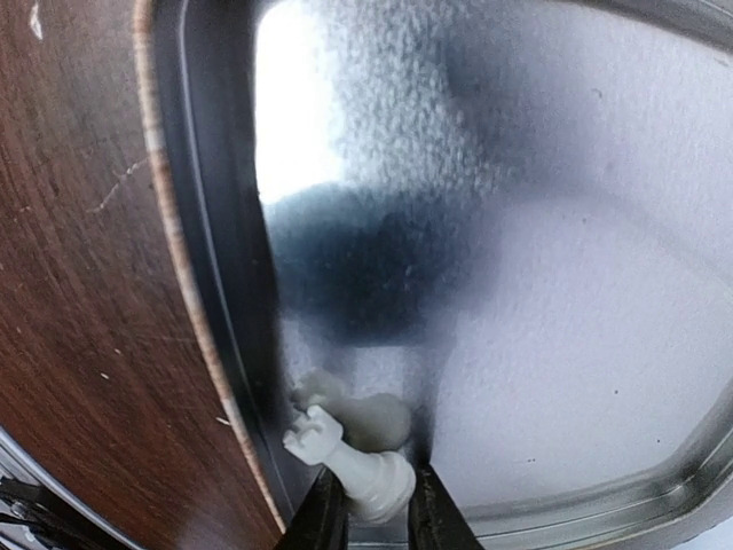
Looking through the camera, the white rook at (355, 464) is about 3.1 inches away.
The distance of the white rook at (355, 464) from pixel (67, 464) is about 4.8 inches.
The camera is separated from pixel (309, 421) by 3.0 inches.
Along the camera's viewing axis, pixel (550, 342) is 2.7 inches out.
